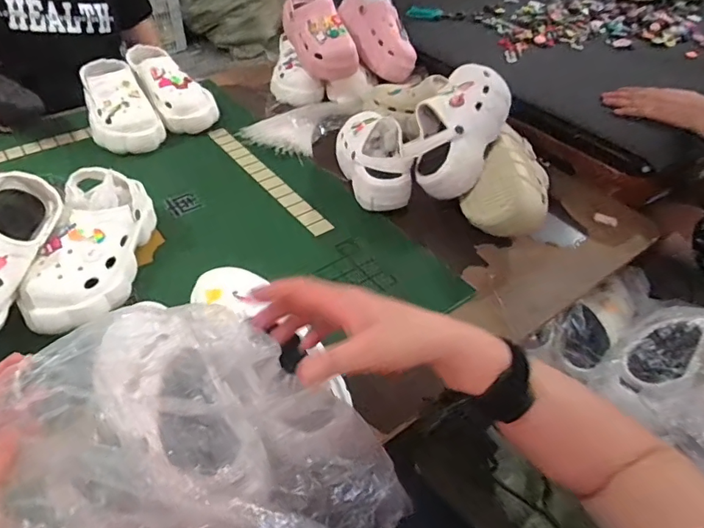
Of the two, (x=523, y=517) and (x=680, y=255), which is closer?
(x=523, y=517)

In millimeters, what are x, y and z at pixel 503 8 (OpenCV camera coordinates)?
(417, -707, 1348)

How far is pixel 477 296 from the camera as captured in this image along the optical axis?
0.718 m

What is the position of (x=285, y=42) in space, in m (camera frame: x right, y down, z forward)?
(-0.165, -0.545, 1.171)

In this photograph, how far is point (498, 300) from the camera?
27.76 inches

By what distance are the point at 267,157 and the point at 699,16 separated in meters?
1.324

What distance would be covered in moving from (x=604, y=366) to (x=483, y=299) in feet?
0.605

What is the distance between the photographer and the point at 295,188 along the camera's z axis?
90.1 cm

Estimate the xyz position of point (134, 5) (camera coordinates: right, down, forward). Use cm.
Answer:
(-62.4, -74.1, 133.9)

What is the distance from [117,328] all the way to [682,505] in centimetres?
44.6

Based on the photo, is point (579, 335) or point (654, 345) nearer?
point (654, 345)

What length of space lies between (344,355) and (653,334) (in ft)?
1.761

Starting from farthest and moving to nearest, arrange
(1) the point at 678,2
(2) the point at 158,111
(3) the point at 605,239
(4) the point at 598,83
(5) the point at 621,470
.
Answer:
1. (1) the point at 678,2
2. (4) the point at 598,83
3. (2) the point at 158,111
4. (3) the point at 605,239
5. (5) the point at 621,470

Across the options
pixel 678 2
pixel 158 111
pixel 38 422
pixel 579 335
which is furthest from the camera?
pixel 678 2

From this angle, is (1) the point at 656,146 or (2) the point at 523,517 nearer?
(2) the point at 523,517

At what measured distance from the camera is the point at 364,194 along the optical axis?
83.4 centimetres

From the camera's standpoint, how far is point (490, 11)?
1.335 metres

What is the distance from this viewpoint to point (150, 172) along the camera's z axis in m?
0.887

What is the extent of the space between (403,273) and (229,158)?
45.6cm

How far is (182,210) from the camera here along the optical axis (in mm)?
824

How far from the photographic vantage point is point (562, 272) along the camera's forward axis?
0.771 m

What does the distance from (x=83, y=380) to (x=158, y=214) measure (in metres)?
0.526

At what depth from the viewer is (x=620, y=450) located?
39.5 cm
